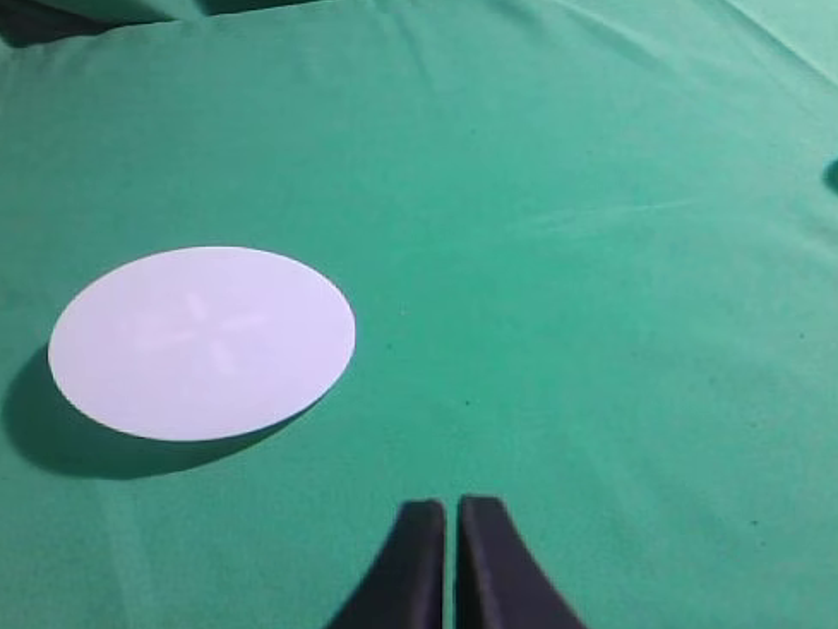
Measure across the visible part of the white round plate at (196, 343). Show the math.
True size ≈ 11.8 cm
Edge pixels: (50, 343), (353, 343)
Apparent size = 353 − 50 = 303 px
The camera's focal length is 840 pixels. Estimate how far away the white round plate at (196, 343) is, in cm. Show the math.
Depth = focal length × true size / apparent size = 840 × 11.8 / 303 = 32.7 cm
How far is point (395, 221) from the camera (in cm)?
41.2
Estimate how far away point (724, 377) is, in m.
0.315
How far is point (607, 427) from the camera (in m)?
0.300
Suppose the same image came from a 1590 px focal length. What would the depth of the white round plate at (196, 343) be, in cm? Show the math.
Depth = focal length × true size / apparent size = 1590 × 11.8 / 303 = 61.9 cm
